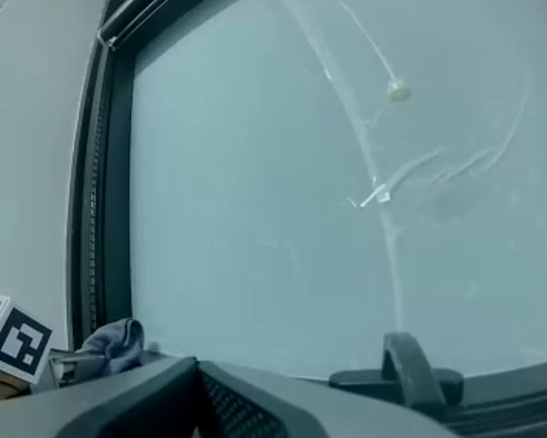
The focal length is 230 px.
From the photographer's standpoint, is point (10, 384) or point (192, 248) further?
point (192, 248)

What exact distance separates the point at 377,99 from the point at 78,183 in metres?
0.485

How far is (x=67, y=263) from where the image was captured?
30.3 centimetres

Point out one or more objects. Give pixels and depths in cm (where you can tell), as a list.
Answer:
- cloth (102, 349): 23.9 cm
- handle (414, 372)

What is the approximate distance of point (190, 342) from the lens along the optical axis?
29.0cm

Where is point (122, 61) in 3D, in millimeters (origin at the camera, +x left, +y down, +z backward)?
(330, -404, -439)

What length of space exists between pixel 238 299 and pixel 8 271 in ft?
1.259

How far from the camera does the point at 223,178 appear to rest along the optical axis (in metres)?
0.322

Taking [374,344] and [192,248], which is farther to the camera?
[192,248]

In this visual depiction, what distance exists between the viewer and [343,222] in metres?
0.258

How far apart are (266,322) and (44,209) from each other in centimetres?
43.1

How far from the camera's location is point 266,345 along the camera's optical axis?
25.6cm

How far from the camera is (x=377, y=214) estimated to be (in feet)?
0.814

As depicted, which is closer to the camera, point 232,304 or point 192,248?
point 232,304

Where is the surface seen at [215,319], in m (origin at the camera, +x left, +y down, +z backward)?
(0.071, 0.133, -0.285)

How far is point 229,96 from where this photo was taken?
1.130 ft

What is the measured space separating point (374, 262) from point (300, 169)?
5.11 inches

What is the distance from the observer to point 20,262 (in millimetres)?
232
